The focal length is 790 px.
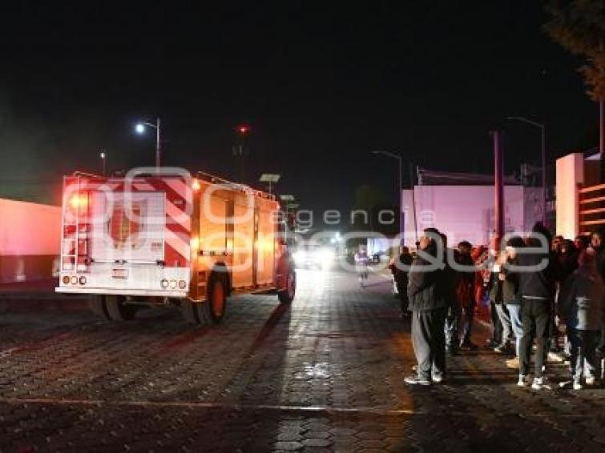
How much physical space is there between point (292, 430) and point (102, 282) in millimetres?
9056

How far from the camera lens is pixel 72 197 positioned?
51.6 feet

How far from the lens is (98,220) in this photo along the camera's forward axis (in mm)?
15629

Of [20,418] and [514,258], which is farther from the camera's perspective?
[514,258]

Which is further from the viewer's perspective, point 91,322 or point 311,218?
point 311,218

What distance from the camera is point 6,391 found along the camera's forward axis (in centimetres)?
897

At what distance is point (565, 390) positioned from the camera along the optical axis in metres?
9.27

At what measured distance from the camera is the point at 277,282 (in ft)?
70.7

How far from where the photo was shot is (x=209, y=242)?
52.3 ft

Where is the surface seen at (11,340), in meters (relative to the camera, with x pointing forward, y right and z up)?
(13.48, -5.00, -1.96)

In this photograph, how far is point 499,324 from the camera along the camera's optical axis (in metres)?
13.1

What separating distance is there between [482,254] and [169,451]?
29.1 ft

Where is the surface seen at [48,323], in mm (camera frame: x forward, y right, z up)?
(16335, -5286, -2026)

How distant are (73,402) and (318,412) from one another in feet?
8.69

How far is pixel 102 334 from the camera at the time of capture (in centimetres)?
1445

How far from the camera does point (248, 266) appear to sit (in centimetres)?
1861

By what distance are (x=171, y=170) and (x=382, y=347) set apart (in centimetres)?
544

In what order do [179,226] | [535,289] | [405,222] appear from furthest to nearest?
[405,222]
[179,226]
[535,289]

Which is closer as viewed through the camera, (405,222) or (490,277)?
(490,277)

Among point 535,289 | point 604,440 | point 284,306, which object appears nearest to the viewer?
point 604,440

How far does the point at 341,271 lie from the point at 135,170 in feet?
121

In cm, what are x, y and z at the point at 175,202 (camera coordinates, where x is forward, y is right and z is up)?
(1513, -243, 45)

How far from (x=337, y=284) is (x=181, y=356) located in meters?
22.7
